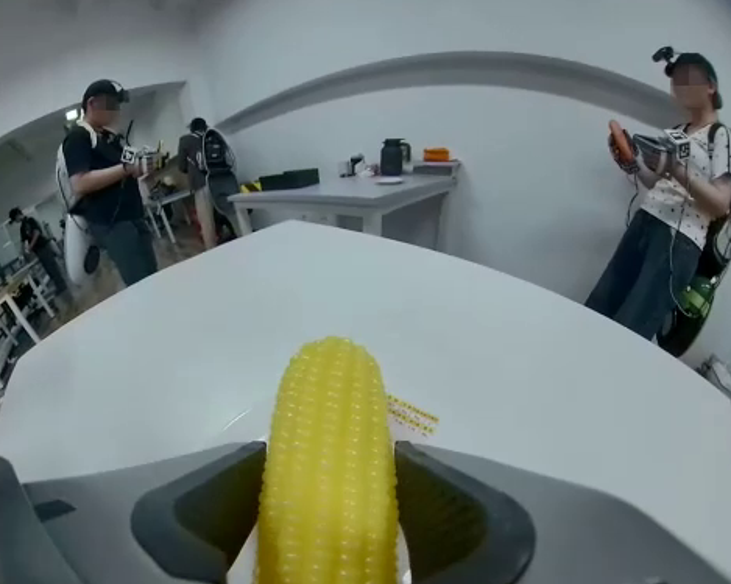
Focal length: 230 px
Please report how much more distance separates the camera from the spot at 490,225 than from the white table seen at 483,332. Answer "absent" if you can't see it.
128 centimeters
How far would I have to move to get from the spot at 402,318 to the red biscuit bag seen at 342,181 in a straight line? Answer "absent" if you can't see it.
absent
